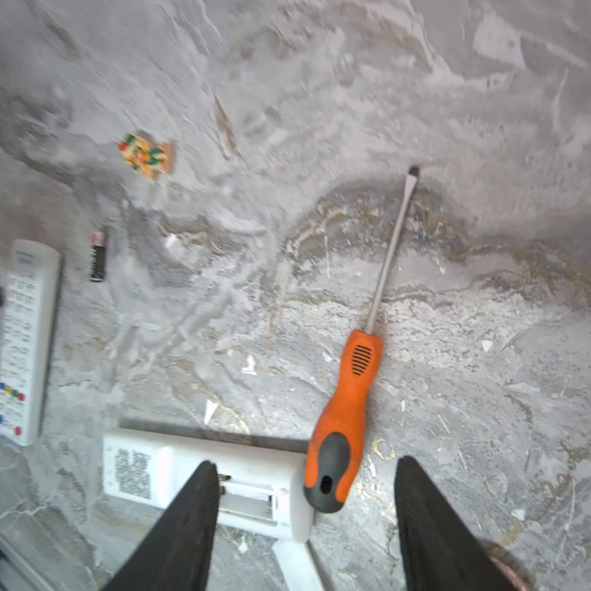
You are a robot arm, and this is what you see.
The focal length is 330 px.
> Sweeping across the picture rightward, which of the screwdriver located at column 345, row 409 or the face-down remote located at column 158, row 468 gets touched last?
[1] the face-down remote
[2] the screwdriver
2
> Listing the face-down remote located at column 158, row 468 and the screwdriver located at column 345, row 409 by position from left to right, someone accidentally reversed the order. Which ended up first, the face-down remote located at column 158, row 468 or the screwdriver located at column 345, row 409?
[1] the screwdriver
[2] the face-down remote
1
